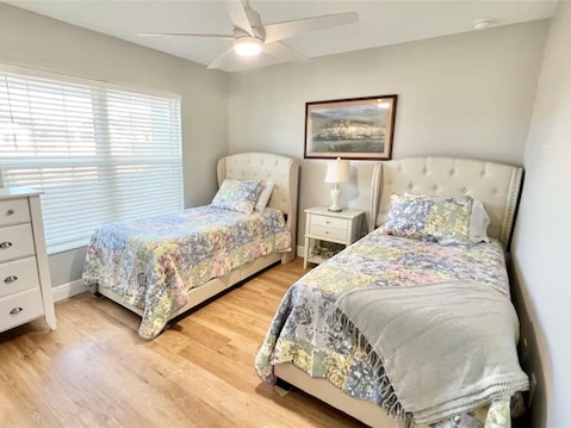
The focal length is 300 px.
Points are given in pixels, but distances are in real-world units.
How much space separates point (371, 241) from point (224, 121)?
8.77 feet

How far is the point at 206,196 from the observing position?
4.00 meters

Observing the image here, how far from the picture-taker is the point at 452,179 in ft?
9.51

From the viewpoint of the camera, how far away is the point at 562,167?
5.09 feet

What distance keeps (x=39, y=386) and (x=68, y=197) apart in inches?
62.4

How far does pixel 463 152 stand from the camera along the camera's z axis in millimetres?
2953

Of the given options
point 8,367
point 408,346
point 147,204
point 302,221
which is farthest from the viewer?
point 302,221

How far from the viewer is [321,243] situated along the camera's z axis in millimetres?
3762

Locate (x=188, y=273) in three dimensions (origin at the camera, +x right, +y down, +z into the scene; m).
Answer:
(-0.78, 0.47, 2.33)

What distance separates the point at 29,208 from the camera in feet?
6.13

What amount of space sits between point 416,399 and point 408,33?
111 inches

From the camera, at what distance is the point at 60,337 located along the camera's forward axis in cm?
203

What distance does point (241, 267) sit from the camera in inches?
116

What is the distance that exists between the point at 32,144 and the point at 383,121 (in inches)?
126

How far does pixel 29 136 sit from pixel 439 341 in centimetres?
308

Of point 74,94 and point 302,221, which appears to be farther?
point 302,221

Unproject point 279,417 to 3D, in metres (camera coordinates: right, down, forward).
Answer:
(-0.04, 1.05, 1.57)

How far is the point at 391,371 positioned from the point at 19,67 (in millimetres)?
3141

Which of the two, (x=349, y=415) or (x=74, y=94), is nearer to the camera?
(x=349, y=415)

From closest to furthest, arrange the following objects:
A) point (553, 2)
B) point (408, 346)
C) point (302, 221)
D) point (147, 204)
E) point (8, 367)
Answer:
point (408, 346) → point (8, 367) → point (553, 2) → point (147, 204) → point (302, 221)

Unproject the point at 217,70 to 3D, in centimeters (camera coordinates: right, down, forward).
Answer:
(-90, -186, 386)

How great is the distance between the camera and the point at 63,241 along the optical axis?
2534mm
